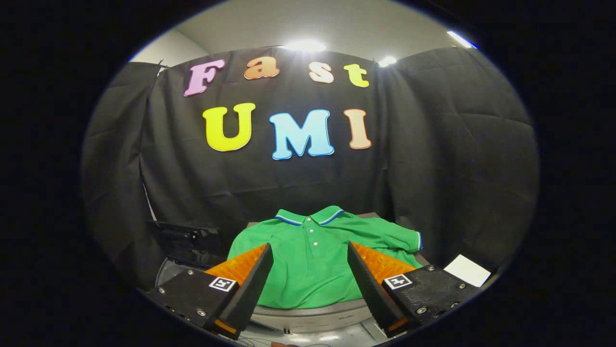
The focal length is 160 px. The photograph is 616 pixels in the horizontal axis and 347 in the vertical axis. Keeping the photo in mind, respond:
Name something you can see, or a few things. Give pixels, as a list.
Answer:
- white card [467,270]

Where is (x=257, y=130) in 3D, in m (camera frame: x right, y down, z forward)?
(-0.315, -0.332, 0.840)

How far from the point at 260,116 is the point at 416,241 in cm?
96.1

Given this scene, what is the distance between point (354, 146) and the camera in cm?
94.3

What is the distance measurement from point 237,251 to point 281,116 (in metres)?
0.83

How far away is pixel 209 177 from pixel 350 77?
1.21 meters

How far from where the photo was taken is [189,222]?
73.4cm

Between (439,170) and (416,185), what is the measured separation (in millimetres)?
185

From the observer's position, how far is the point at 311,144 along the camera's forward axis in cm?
90.2

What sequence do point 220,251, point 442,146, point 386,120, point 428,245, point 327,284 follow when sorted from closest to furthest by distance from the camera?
point 327,284
point 220,251
point 442,146
point 428,245
point 386,120

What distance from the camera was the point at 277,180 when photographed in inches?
35.52

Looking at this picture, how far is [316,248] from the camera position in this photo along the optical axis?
0.28 meters

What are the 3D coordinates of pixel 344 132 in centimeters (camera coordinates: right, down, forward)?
(20.8, -33.5, 92.1)

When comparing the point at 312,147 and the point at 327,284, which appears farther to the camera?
the point at 312,147

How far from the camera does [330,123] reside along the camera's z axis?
0.90 meters

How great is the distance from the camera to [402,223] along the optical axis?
2.918 ft

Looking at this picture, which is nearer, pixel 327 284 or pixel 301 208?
pixel 327 284

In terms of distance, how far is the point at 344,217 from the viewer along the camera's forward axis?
41.2cm
